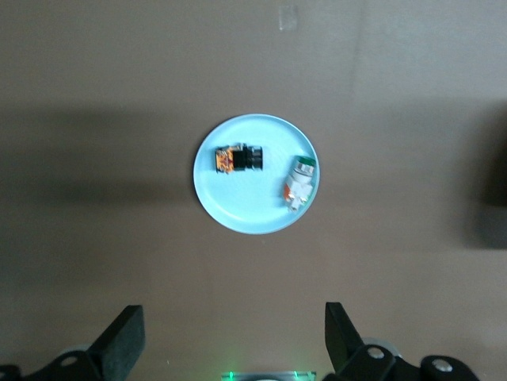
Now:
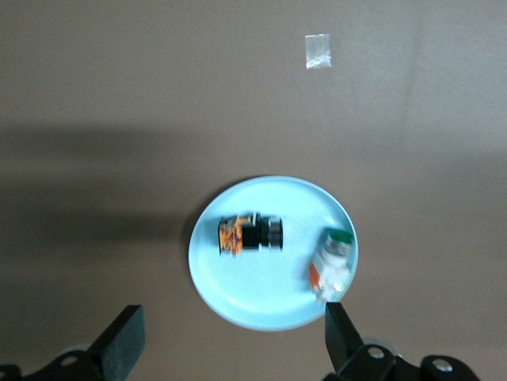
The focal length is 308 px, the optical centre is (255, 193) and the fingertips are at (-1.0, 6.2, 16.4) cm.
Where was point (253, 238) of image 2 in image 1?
[241, 161]
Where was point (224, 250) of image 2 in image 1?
[220, 169]
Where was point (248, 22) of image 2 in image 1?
out of view
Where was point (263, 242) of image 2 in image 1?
[248, 164]
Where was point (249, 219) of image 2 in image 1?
[238, 147]
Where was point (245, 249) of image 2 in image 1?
[235, 169]
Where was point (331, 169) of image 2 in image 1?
[299, 110]
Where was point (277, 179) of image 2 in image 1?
[258, 117]
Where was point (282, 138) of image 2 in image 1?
[262, 85]
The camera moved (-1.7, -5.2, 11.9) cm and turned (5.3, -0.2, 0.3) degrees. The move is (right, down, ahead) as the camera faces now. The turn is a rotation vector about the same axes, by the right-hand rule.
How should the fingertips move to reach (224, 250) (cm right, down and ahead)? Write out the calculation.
Match in image 1: (220, 169)
Lens distortion: small
With the camera's turn undone = (220, 169) rotated by (-5.3, 0.2, -0.3) degrees = (221, 198)
Disparity in y = 198 - 250 = -52 px
Pixels from centre = 198 - 193 = 5 px
Depth = (focal length * move down - pixels from centre * move ahead) / disparity = (308 * (-5.2) - 5 * 11.9) / (-52) = (-1601.6 - 59.5) / (-52) = -1661.1 / (-52) = 31.9 cm
Right of the camera = (x - centre x) * depth / focal length = (224 - 255) * 31.9 / 308 = -3.2 cm
Down from the camera = (y - centre y) * depth / focal length = (250 - 193) * 31.9 / 308 = 5.9 cm
From the fingertips = (right, down, depth) - fingertips = (-3.2, 5.9, 31.9) - (-1.0, 6.2, 16.4) = (-2.2, -0.3, 15.5) cm
If I closed now, would that point be between the fingertips? no
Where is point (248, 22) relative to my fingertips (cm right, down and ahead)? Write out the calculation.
Match in image 1: out of view, so can't triangulate
Estimated depth ~ 28.0 cm
Right of the camera ~ -0.7 cm
Down from the camera ~ -15.7 cm
From the fingertips = (right, down, depth) - fingertips = (-0.7, -15.7, 28.0) - (-1.0, 6.2, 16.4) = (0.3, -21.9, 11.6) cm
If I closed now, would that point be between the fingertips? no
